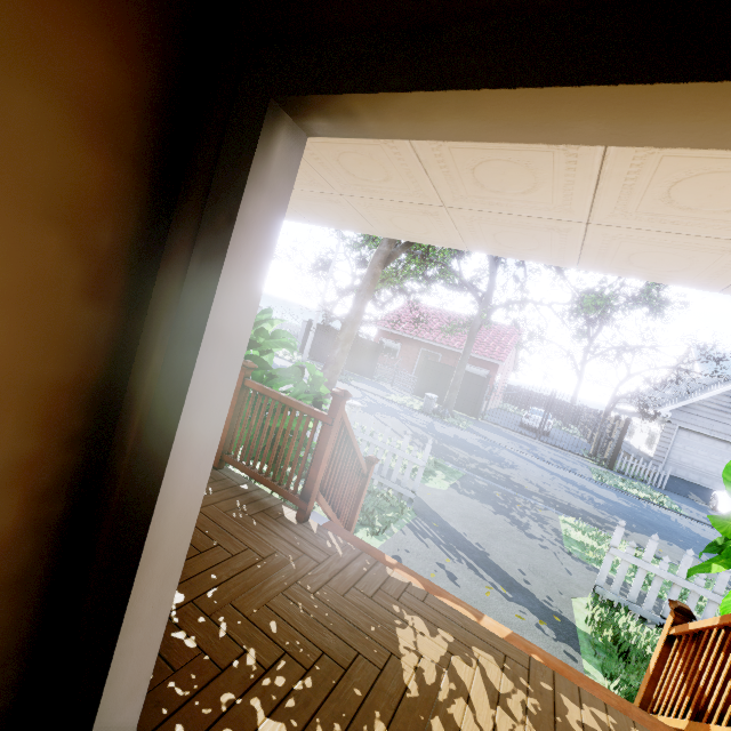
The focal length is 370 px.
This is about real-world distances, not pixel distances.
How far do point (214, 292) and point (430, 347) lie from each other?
2765 cm

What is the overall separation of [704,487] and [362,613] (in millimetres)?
22636

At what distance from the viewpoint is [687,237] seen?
2.20 meters

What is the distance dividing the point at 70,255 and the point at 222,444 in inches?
116

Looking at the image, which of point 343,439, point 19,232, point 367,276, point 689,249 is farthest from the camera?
point 367,276

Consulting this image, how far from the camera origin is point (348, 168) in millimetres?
2715

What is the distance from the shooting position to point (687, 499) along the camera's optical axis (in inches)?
637

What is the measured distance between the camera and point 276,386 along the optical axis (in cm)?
459

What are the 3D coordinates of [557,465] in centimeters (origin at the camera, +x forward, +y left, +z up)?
(1535, -808, -420)

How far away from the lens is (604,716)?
6.84ft

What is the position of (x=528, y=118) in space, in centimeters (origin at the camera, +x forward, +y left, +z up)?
(67, -30, 45)

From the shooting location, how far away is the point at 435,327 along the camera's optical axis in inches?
1148

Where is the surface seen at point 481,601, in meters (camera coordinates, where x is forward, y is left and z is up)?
(4.12, -1.31, -2.66)

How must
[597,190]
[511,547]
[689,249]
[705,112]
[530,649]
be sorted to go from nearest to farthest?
[705,112] < [597,190] < [689,249] < [530,649] < [511,547]

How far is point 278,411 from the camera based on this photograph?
129 inches

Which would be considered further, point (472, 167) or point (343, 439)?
point (343, 439)

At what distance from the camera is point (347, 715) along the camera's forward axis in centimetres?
165

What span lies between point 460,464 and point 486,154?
32.1ft

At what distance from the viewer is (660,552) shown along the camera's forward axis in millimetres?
8484

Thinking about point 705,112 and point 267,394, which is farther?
point 267,394

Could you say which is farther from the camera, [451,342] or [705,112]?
[451,342]

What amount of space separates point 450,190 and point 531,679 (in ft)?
10.3

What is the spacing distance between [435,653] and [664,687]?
6.62 ft
